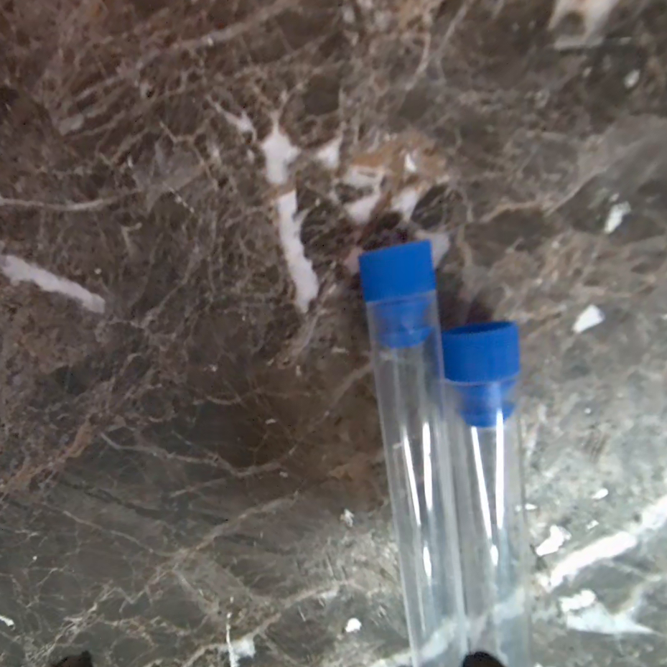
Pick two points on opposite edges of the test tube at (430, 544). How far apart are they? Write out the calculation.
True size: about 1.5 cm
Edges: (396, 549), (454, 542)
Size in pixels = sqrt((454 - 396)^2 + (549 - 542)^2) = 58 px
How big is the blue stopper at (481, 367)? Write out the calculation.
True size: about 2.3 cm
Edges: (479, 324), (485, 426)
Size in pixels = sqrt((485 - 479)^2 + (426 - 324)^2) = 102 px
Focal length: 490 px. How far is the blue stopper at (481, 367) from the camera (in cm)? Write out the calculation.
Depth = focal length * true size / size in pixels = 490 * 2.3 / 102 = 11.0 cm
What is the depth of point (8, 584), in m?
0.159
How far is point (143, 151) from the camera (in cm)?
11.8
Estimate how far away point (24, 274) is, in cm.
13.2
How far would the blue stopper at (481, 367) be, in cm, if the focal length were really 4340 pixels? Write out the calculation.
Depth = focal length * true size / size in pixels = 4340 * 2.3 / 102 = 97.9 cm
